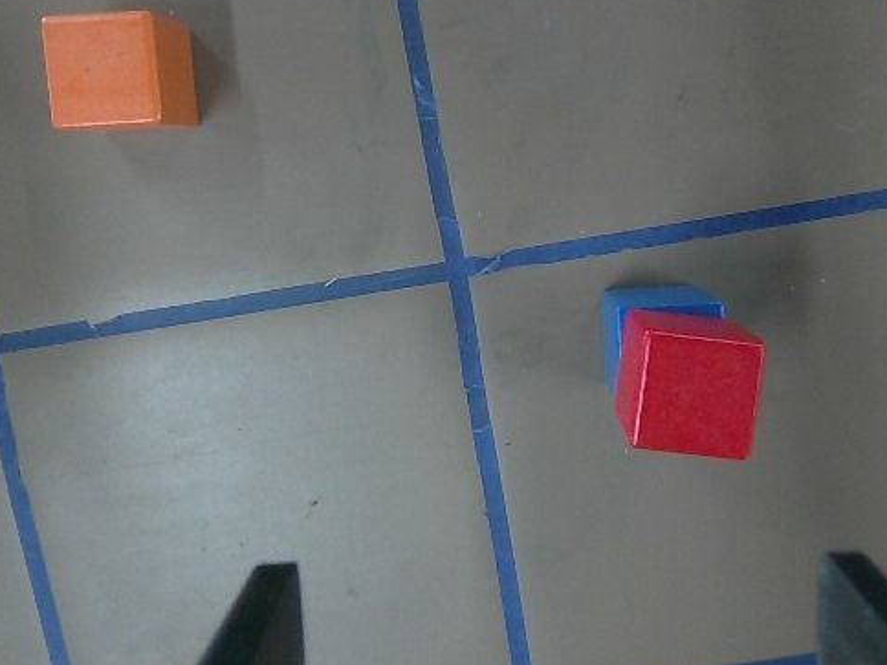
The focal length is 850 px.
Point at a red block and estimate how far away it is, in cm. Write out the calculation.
Position in the image: (693, 370)
Endpoints: (620, 376), (760, 393)
Size in the image = sqrt((760 - 620)^2 + (393 - 376)^2) = 141 px
Actual size: about 5.8 cm
Distance from the camera = focal length * actual size / size in the image = 850 * 5.8 / 141 = 35.0 cm
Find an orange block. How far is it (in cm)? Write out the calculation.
Position in the image: (118, 66)
Endpoints: (48, 75), (191, 66)
Size in the image = sqrt((191 - 48)^2 + (75 - 66)^2) = 143 px
Actual size: about 6.2 cm
Distance from the camera = focal length * actual size / size in the image = 850 * 6.2 / 143 = 36.9 cm
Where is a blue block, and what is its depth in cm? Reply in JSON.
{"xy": [689, 301], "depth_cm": 39.1}
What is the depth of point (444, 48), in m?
0.42
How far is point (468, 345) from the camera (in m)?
0.44
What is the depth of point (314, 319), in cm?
43.4
